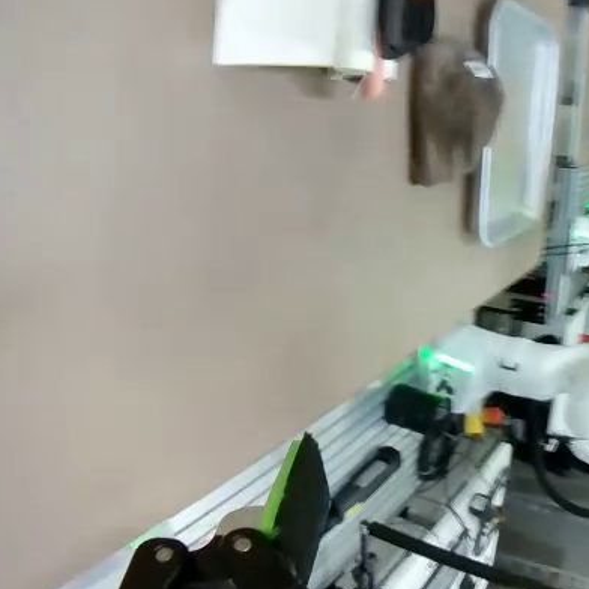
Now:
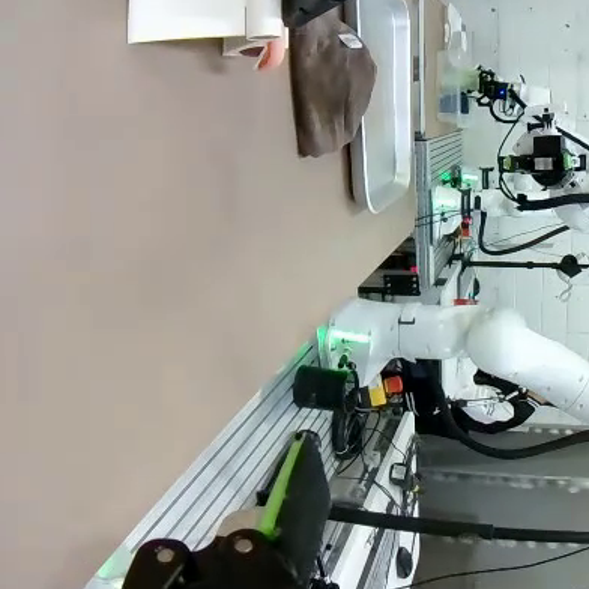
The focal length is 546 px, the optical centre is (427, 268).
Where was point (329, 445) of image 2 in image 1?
[414, 465]
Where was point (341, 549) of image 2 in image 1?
[397, 567]
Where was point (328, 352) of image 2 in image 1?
[428, 373]
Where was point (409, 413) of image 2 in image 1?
[505, 445]
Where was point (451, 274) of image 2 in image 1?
[582, 306]
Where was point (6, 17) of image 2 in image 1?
[76, 38]
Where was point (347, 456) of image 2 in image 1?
[431, 477]
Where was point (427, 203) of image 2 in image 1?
[564, 233]
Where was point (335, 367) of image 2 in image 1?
[432, 390]
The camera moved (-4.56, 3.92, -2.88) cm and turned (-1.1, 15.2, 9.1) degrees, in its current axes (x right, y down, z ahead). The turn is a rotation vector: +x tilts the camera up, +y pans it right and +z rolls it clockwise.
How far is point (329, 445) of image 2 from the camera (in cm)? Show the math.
Same point in image 1: (414, 465)
Lens distortion: too large to triangulate
Estimated depth ~ 106.5 cm
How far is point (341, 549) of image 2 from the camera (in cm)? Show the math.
Same point in image 1: (397, 567)
Lens distortion: too large to triangulate
Estimated depth ~ 93.2 cm
